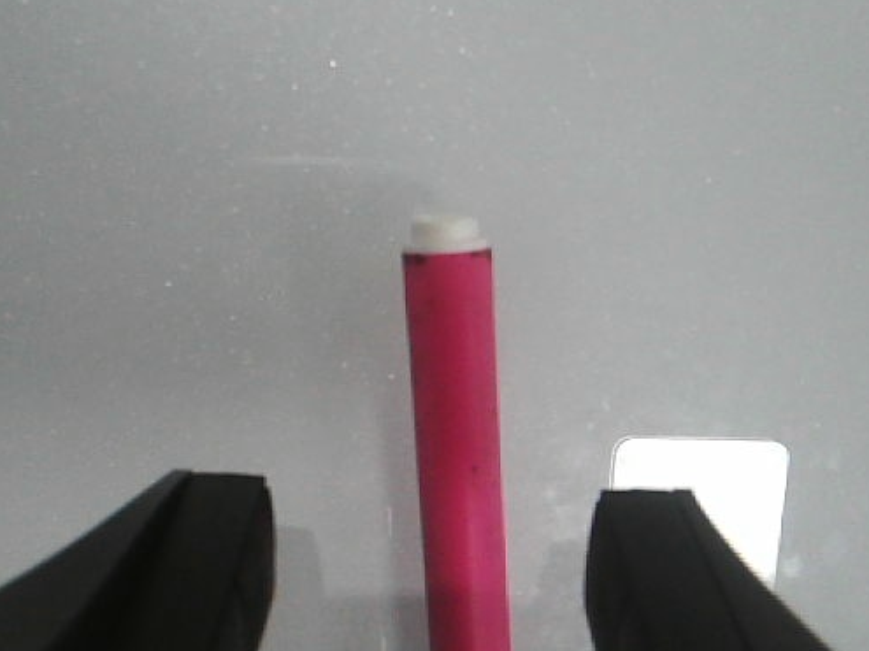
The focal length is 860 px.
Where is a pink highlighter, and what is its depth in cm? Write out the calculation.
Pixel: (450, 278)
Endpoints: (420, 489), (500, 485)
Span in pixels = √((500 - 420)² + (489 - 485)²) = 80 px
Real span ≈ 1.4 cm
Depth = focal length · real span / span in pixels = 860 · 1.4 / 80 = 15.1 cm
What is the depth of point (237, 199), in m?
0.15
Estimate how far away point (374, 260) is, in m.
0.16
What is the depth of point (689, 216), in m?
0.16
